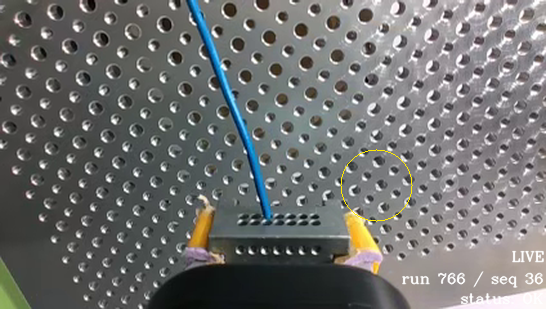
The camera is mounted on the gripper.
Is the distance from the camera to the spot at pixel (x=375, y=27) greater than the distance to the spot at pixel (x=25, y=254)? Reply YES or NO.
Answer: NO.
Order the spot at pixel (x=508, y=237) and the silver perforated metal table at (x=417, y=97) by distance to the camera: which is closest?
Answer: The silver perforated metal table at (x=417, y=97).
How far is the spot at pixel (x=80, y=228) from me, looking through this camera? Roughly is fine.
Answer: 28 centimetres.
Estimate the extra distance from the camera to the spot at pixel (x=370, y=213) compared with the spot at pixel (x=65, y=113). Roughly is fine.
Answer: 4 centimetres.
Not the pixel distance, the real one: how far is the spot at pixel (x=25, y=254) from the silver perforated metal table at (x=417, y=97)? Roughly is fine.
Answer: 30 centimetres.
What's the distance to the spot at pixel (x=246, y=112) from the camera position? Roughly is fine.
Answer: 25 centimetres.
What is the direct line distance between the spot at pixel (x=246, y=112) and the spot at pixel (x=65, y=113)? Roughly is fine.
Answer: 11 centimetres.
